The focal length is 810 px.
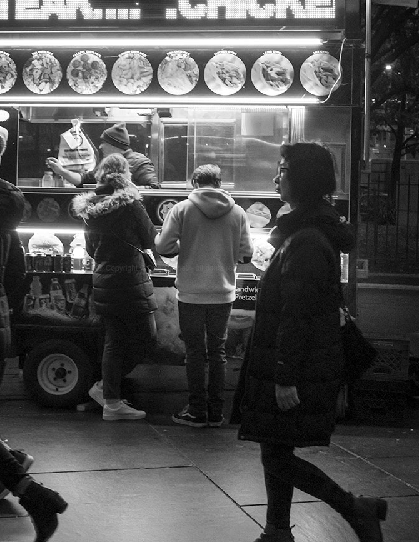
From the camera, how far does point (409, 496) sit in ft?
15.6

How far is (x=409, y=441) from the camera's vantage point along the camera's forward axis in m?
5.96

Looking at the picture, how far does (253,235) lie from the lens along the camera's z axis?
6.96 meters

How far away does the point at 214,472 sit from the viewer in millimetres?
5033

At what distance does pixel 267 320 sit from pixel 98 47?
3972mm

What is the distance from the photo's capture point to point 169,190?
23.3 ft

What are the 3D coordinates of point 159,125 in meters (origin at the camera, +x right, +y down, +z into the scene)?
(-0.46, -1.31, 7.35)

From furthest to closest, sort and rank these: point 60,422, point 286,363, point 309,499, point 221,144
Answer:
1. point 221,144
2. point 60,422
3. point 309,499
4. point 286,363

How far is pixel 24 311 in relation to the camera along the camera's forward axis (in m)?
6.50

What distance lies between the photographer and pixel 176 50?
6.81 m

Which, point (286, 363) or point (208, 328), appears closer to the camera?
point (286, 363)

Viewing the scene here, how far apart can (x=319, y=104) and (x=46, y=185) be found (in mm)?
2536

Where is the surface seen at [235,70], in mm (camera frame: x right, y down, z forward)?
(214, -1656, 6745)

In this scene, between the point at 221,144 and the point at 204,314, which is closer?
the point at 204,314

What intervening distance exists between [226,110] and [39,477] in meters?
3.65

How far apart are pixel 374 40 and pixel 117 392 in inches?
541

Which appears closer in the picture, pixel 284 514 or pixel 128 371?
pixel 284 514

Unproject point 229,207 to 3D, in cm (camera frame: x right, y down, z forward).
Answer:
(15, -48, 615)

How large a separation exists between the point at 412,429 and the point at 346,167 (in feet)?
7.00

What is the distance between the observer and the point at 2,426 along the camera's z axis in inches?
233

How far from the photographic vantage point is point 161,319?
6.73 metres

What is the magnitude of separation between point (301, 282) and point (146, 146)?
4210 millimetres

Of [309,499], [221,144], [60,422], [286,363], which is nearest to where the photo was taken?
[286,363]
